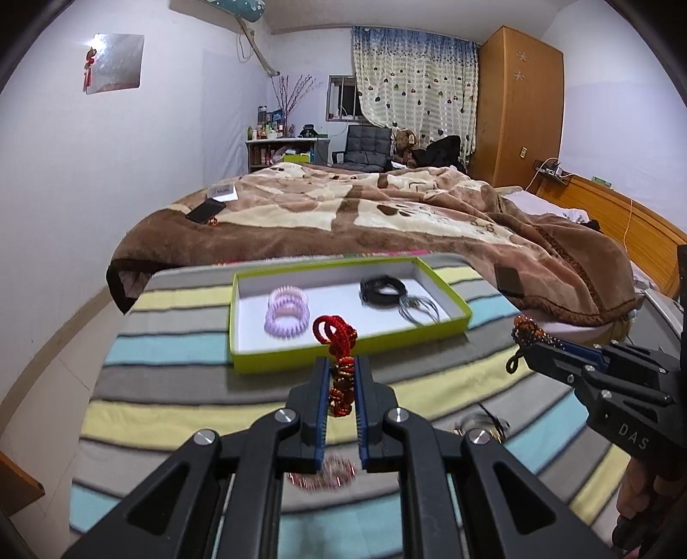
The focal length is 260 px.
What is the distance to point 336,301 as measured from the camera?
1.155 ft

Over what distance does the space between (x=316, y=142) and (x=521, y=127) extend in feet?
5.925

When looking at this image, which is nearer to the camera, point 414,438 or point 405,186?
point 414,438

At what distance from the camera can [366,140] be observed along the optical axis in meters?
2.243

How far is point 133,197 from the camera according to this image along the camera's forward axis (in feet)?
3.712

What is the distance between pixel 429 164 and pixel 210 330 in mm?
2302

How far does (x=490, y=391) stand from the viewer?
0.235 metres

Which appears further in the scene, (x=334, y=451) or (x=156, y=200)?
(x=156, y=200)

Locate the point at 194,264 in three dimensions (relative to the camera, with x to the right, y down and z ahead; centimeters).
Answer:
(-37.0, -7.9, 59.8)

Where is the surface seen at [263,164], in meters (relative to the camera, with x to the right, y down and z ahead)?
(-0.766, -1.305, 2.335)

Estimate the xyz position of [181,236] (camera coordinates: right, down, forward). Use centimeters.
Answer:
(-44.4, -16.5, 63.2)

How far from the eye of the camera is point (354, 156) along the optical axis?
232.5 centimetres

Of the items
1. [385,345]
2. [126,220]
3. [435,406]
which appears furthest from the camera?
[126,220]

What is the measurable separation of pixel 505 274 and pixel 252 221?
2.485 feet

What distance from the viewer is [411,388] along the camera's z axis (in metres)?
0.240

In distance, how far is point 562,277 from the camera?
0.594 meters

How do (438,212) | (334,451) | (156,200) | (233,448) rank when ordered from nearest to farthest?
(233,448)
(334,451)
(438,212)
(156,200)

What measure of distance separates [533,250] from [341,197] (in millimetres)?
762

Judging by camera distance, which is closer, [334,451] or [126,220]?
[334,451]

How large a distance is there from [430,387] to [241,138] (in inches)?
102.82

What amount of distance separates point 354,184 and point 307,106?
187.5 cm

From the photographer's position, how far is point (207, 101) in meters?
1.450

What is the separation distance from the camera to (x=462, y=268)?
1.513 feet
